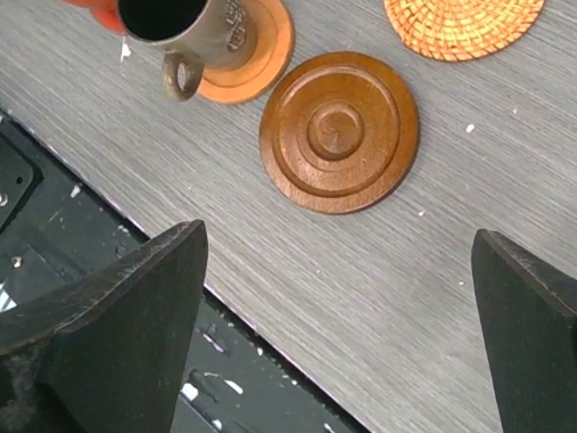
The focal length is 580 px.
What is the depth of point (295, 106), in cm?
39.2
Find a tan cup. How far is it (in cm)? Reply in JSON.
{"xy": [179, 7], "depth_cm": 37.8}
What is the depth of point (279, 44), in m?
0.407
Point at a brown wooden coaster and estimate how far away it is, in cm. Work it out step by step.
Pixel: (340, 124)
Opposite edges: (339, 52), (339, 213)
Size in the image = 213 − 52 = 161 px
Actual size ≈ 10.8 cm
Depth = focal length × actual size / size in the image = 580 × 10.8 / 161 = 38.9 cm
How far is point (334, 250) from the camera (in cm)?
37.7
